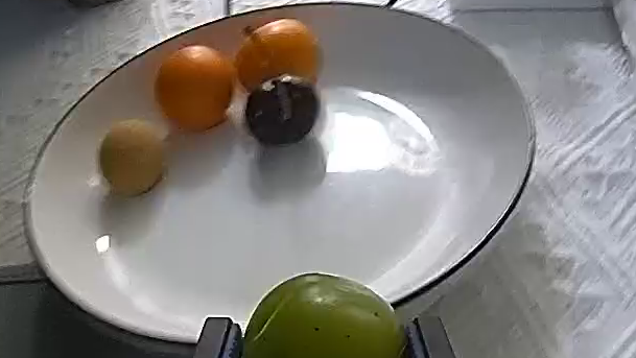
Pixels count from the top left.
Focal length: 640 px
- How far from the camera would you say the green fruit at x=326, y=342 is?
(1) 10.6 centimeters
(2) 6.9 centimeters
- 1
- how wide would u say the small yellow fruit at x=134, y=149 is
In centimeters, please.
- 2.6 centimeters
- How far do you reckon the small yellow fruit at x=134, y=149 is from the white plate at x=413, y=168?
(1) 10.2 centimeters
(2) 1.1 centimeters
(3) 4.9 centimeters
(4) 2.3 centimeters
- 1
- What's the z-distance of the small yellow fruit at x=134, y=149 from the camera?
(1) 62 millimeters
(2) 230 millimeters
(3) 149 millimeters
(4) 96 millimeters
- 2
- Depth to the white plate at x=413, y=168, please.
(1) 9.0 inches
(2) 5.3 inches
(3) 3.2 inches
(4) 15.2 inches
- 1
